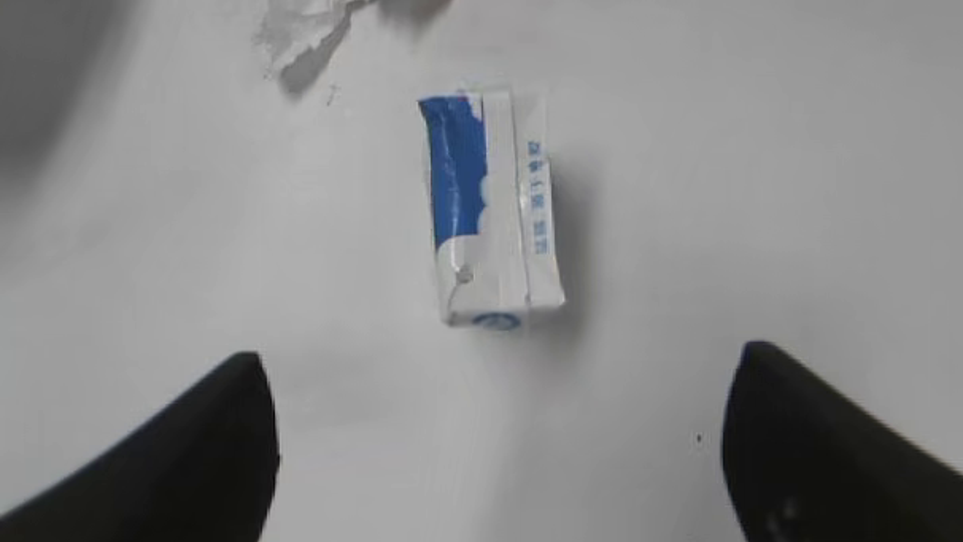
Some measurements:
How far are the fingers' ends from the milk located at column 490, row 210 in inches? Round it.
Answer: 4
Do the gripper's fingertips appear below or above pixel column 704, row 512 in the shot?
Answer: above
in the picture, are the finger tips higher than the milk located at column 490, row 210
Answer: no
